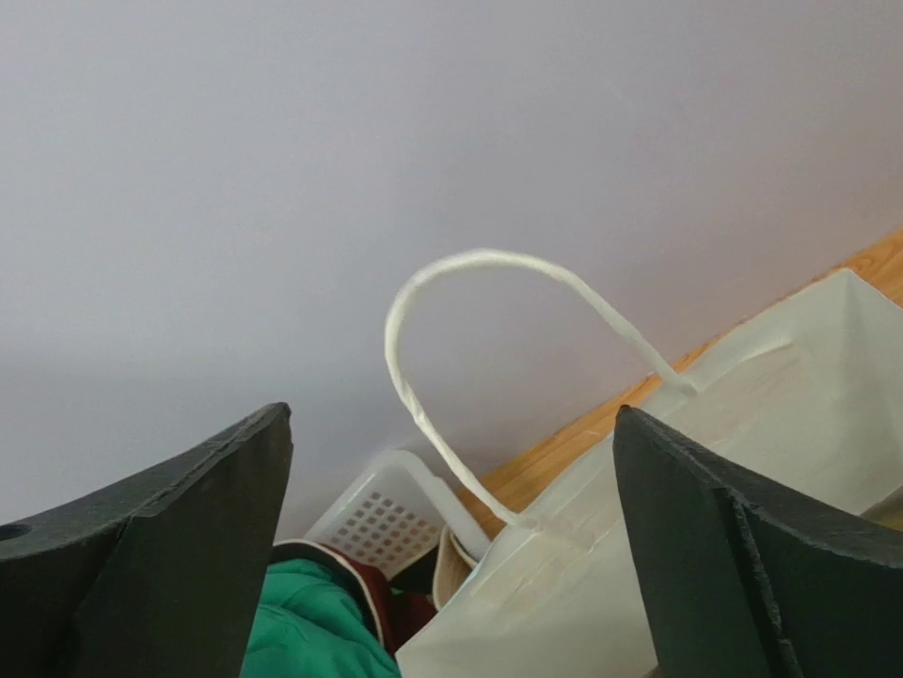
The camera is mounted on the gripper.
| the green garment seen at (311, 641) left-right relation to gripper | left |
